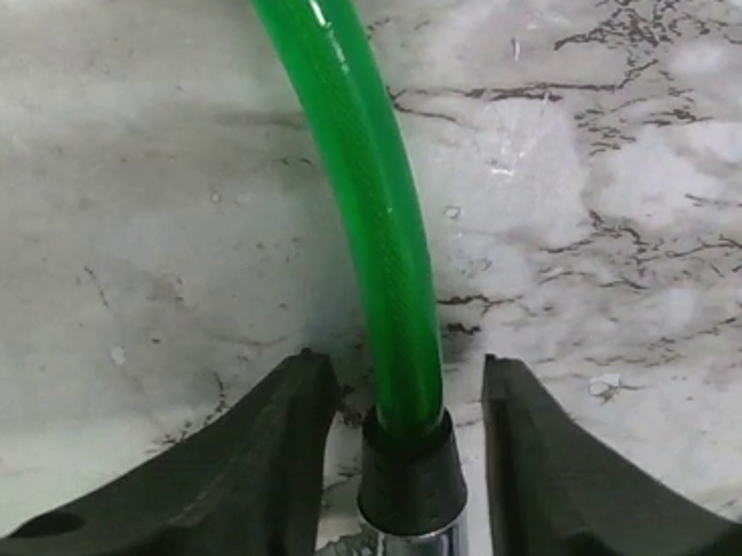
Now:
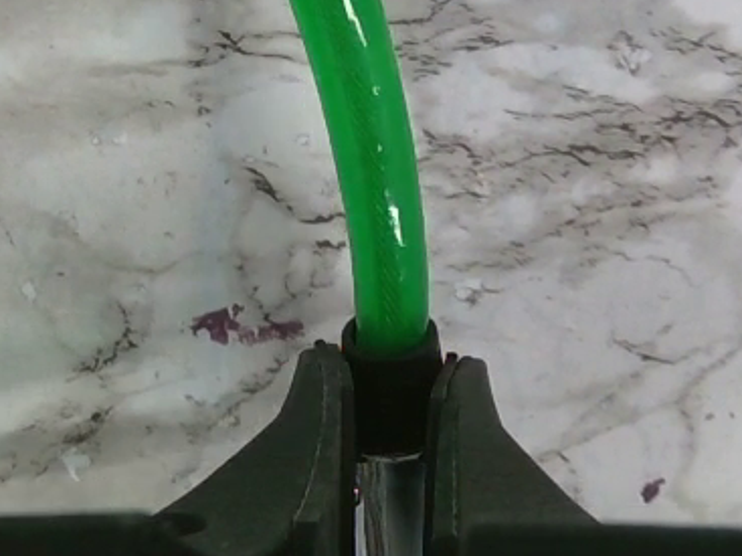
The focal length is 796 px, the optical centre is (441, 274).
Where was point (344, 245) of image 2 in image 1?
[476, 330]
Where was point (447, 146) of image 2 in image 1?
[613, 230]
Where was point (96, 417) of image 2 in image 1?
hidden
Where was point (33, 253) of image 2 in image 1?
[128, 316]
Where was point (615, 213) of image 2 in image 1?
out of view
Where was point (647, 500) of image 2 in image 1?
out of view
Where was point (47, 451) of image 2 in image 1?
hidden
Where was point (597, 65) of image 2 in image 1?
out of view
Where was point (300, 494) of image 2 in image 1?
on the gripper
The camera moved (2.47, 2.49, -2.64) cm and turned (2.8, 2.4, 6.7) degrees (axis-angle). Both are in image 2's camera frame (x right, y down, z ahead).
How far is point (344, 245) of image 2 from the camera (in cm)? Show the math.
In image 1: (476, 330)
Lens distortion: small
With the camera's turn undone = (476, 330) rotated by (-2.8, -2.4, -6.7) degrees = (451, 367)
Disparity in y = 367 − 245 = 122 px
Pixels from centre = 367 − 274 = 93 px
Depth = (focal length × move down − pixels from centre × move ahead) ÷ disparity = (796 × 2.49 − 93 × (-2.64)) ÷ 122 = (1982.04 − (-245.52)) ÷ 122 = 2227.56 ÷ 122 = 18.3 cm
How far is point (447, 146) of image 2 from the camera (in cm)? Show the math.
In image 1: (613, 230)
Lens distortion: small
With the camera's turn undone = (613, 230) rotated by (-2.8, -2.4, -6.7) degrees = (574, 251)
Disparity in x = 574 − 447 = 127 px
Pixels from centre = 574 − 441 = 133 px
Depth = (focal length × move right − pixels from centre × move ahead) ÷ disparity = (796 × 2.47 − 133 × (-2.64)) ÷ 127 = (1966.12 − (-351.12)) ÷ 127 = 2317.24 ÷ 127 = 18.2 cm
